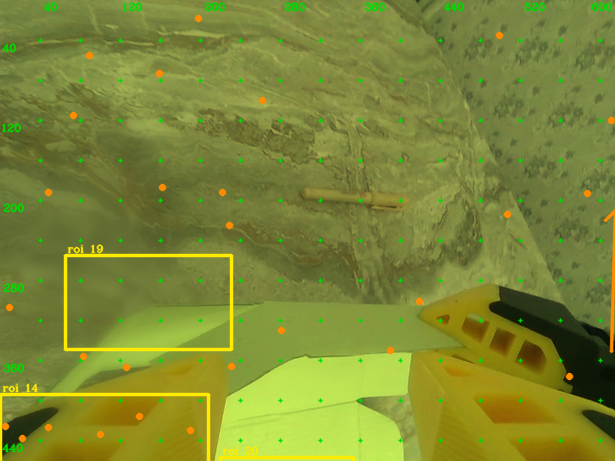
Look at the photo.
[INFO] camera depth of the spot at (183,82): 31.2 cm
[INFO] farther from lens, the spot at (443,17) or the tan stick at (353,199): the spot at (443,17)
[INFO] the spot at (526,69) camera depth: 60.6 cm
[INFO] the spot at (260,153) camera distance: 33.5 cm
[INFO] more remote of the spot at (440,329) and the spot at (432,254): the spot at (432,254)
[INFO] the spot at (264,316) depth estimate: 14.2 cm
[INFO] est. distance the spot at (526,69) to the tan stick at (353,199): 45.2 cm
